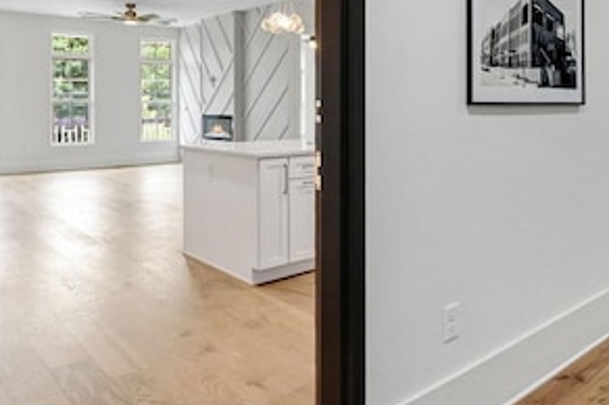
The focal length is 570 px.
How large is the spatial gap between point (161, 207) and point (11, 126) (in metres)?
5.37

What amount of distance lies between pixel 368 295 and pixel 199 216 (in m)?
2.99

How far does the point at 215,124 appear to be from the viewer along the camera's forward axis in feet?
38.9

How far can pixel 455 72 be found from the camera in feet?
6.53

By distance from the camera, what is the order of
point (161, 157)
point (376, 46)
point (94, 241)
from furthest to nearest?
point (161, 157) → point (94, 241) → point (376, 46)

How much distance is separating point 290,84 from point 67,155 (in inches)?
183

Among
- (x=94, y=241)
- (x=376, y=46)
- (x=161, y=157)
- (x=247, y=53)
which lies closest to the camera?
(x=376, y=46)

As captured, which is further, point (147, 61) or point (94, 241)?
point (147, 61)

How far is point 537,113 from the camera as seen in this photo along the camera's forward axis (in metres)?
2.34

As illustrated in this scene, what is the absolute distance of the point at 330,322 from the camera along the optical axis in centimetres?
186

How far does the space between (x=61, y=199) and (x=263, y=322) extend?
5415mm

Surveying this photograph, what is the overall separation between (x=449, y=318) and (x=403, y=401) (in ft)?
1.06

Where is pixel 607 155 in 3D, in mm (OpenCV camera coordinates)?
(1602, -238, 2785)

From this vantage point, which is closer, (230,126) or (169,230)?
(169,230)

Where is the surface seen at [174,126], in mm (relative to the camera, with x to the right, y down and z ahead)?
(-2763, -1756, 13119)

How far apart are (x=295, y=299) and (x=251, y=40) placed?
7777mm

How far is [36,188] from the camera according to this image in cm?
910

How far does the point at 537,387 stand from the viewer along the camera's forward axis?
8.09 feet

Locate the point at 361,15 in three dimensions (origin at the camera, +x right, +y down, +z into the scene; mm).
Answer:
(177, -575, 1685)

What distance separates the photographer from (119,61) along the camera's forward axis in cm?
1201

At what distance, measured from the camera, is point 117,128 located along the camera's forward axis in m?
12.2

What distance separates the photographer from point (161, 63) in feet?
41.7

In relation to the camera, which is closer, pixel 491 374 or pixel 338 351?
pixel 338 351
